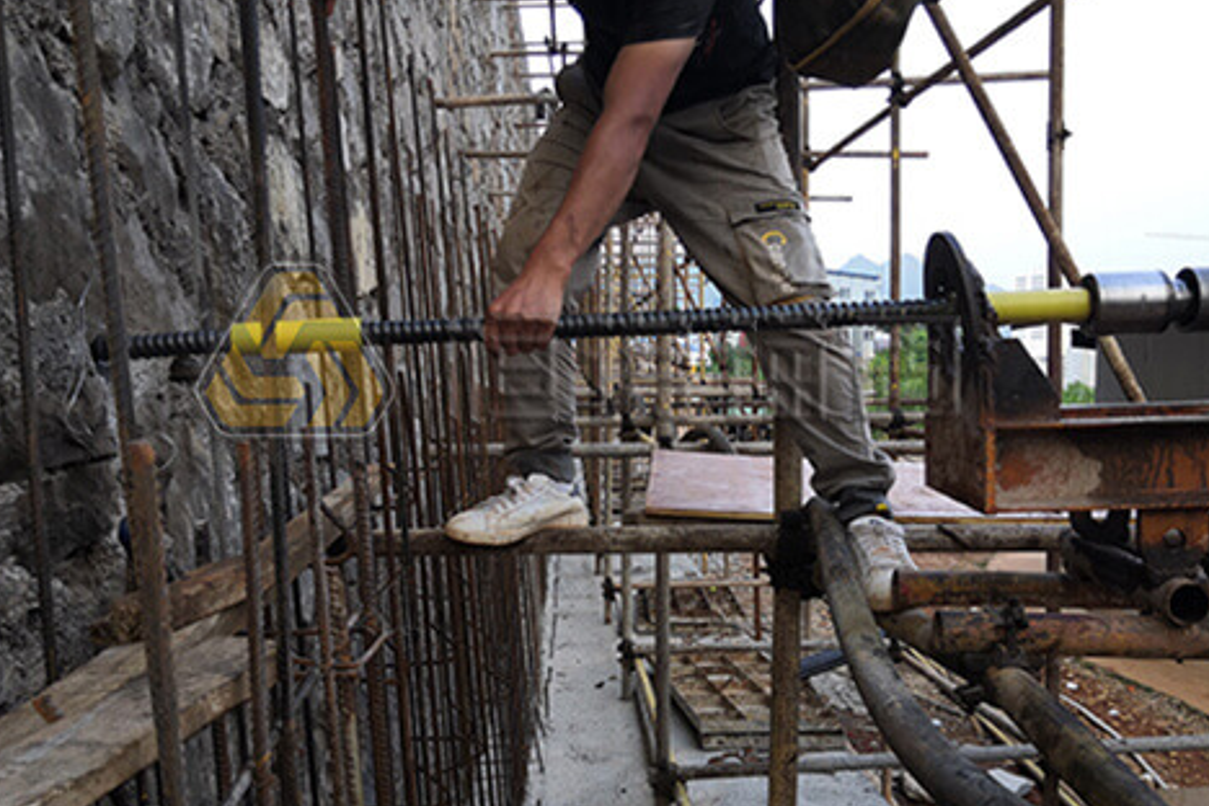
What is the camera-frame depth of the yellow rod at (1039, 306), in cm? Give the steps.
Edge pixels: (992, 308), (1091, 304)
Real size across the line of sight ≈ 16.4 cm
Apparent size = √((1091 − 992)² + (308 − 304)²) = 99 px
Focal length ≈ 870 px
Distance = focal length × real size ÷ apparent size = 870 × 16.4 ÷ 99 = 144.1 cm
